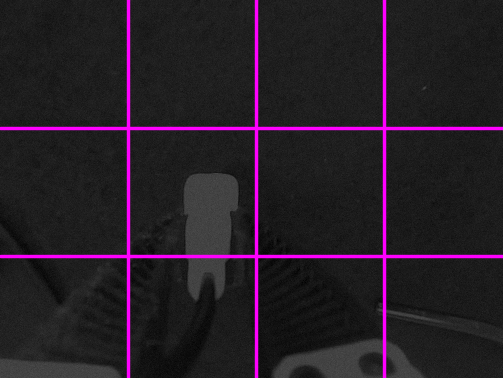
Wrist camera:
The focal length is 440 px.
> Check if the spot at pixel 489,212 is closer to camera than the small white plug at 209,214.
no
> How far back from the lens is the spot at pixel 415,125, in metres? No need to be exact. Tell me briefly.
I'd say 0.14 meters.
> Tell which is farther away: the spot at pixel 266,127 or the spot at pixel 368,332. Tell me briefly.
The spot at pixel 266,127 is deeper.
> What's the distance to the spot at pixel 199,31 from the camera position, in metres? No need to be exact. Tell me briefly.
Looks like 0.12 meters.
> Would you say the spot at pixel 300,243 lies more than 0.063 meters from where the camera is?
yes
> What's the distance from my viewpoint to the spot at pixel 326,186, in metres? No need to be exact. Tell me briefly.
It's roughly 0.14 meters from the lens.
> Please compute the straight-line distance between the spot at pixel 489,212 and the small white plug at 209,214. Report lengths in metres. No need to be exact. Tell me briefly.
Around 0.10 meters, point to point.
